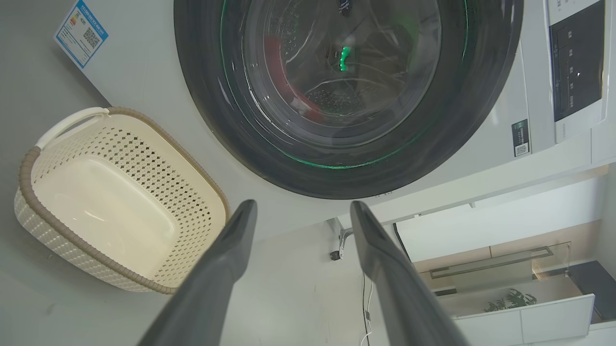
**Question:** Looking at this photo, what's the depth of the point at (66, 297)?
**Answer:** 31.9 cm

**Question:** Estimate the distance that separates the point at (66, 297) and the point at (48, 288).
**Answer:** 2.7 cm

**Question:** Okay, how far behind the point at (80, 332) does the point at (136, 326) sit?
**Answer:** 7.0 cm

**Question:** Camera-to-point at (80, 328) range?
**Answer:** 31.9 cm

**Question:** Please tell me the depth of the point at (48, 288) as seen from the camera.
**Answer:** 30.5 cm

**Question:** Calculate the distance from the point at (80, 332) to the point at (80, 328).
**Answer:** 0.4 cm

